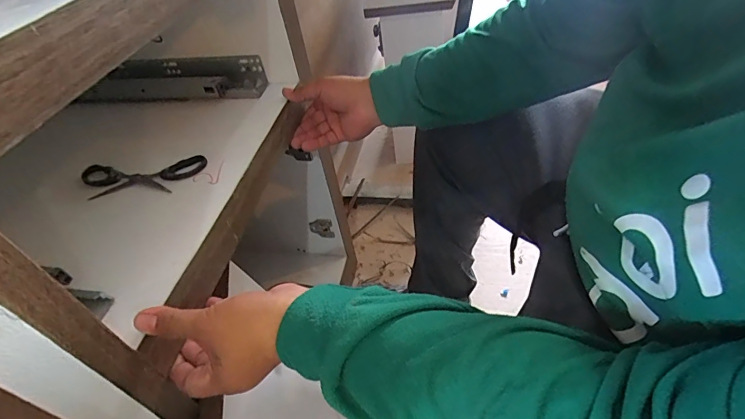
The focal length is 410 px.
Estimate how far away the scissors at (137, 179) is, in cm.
48.7
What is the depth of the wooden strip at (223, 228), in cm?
47.0
